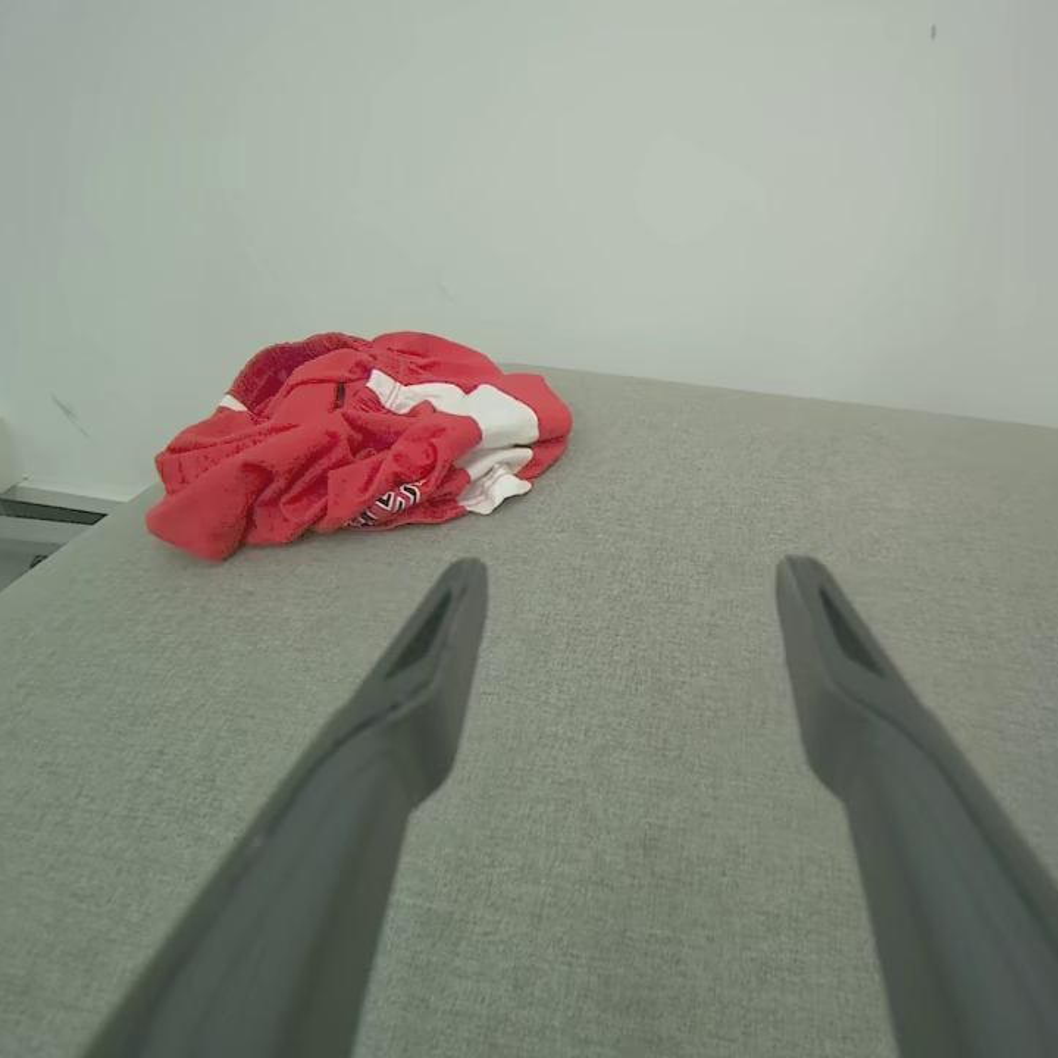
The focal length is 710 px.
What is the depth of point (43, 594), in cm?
30.1
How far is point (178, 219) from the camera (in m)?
0.674
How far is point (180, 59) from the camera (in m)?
0.602
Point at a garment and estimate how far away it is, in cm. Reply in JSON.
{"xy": [369, 435], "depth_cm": 32.8}
